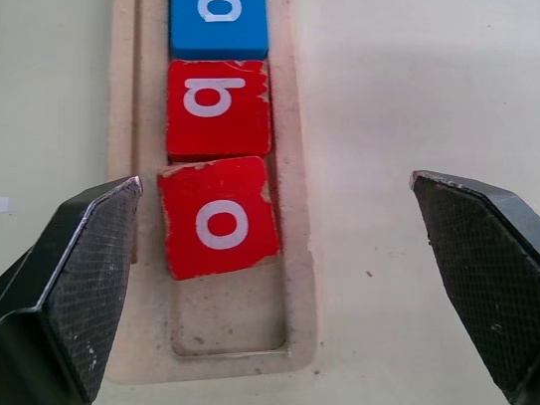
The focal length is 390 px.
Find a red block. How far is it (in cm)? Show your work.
Location: (215, 201)
Edge pixels: (208, 163), (226, 271)
Apparent size = √((226 − 208)² + (271 − 163)²) = 109 px
Actual size ≈ 2.9 cm
Distance = focal length × actual size / apparent size = 390 × 2.9 / 109 = 10.4 cm
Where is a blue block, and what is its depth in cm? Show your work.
Location: (218, 4)
Edge pixels: (171, 13), (266, 13)
Apparent size = 266 − 171 = 95 px
Actual size ≈ 3.0 cm
Distance = focal length × actual size / apparent size = 390 × 3.0 / 95 = 12.3 cm
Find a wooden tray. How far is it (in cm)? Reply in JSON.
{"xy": [244, 322], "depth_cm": 10.7}
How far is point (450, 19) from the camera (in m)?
0.141
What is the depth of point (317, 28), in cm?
13.6
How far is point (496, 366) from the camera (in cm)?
7.0
